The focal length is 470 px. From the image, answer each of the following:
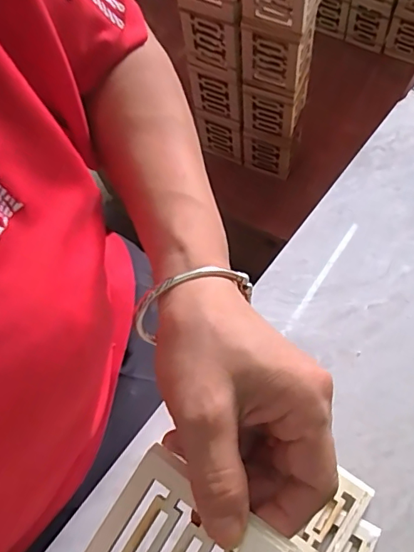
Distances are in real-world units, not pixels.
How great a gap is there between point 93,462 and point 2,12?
0.274 meters

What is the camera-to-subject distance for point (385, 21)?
2.506 feet

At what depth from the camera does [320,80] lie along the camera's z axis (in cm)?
83.4

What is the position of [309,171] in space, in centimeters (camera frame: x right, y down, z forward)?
(16.4, -16.1, 72.9)

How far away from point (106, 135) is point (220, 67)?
36.4 centimetres

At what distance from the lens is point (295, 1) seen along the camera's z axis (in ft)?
1.568

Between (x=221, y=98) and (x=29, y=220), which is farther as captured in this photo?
(x=221, y=98)

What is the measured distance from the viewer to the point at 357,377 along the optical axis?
35.1 centimetres

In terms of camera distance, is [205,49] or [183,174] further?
[205,49]

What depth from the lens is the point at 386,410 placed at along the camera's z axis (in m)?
0.337

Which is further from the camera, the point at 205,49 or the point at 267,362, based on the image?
the point at 205,49

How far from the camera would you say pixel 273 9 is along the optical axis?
19.65 inches

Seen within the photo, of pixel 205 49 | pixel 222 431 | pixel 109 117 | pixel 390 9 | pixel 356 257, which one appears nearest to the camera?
pixel 222 431

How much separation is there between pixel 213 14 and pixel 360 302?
1.200 feet

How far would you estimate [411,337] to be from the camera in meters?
0.360

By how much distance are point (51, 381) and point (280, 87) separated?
47.1cm

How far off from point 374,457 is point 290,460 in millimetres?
172

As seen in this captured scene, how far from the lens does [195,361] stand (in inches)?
7.46

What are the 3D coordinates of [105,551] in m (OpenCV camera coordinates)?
(-0.043, 0.122, 0.212)

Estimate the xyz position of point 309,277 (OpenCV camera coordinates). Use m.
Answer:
(0.091, 0.002, 0.397)

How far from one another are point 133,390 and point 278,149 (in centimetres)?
43.5

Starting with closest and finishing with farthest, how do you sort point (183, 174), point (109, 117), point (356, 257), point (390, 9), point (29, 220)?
1. point (29, 220)
2. point (183, 174)
3. point (109, 117)
4. point (356, 257)
5. point (390, 9)

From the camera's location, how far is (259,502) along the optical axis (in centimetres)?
19.6
